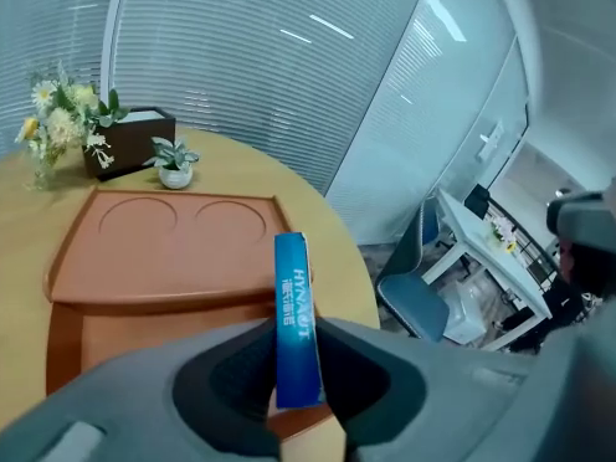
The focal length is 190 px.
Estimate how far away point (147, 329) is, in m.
0.138
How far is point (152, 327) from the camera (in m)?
0.142
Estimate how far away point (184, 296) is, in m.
0.135
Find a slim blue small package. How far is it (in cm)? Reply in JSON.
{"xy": [294, 328], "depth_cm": 9.8}
